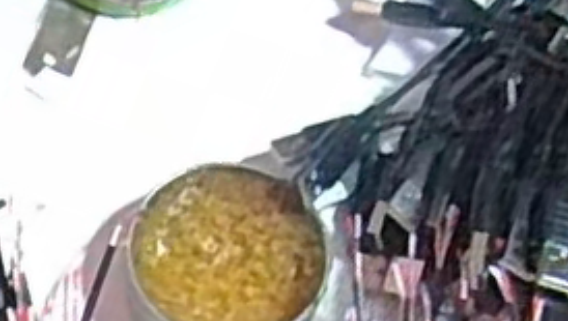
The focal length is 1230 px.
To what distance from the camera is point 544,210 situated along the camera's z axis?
1.197 feet

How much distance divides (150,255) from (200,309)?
0.078ft

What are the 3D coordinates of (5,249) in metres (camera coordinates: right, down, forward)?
(-0.084, 0.027, 0.367)

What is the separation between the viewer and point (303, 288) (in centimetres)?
39.5

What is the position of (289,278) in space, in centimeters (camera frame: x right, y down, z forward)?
(0.2, 3.8, 39.7)

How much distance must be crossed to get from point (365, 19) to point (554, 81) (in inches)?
3.47

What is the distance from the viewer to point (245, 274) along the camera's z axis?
399 millimetres

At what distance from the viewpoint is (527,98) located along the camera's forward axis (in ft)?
1.319

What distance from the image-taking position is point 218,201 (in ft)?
1.319

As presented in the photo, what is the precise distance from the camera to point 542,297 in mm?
355

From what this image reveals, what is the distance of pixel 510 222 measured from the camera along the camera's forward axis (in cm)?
36.5

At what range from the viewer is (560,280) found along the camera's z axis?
35.3cm

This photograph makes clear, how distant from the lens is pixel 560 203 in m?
0.364

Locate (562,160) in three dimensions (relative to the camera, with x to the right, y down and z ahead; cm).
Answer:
(8.4, 0.0, 37.7)
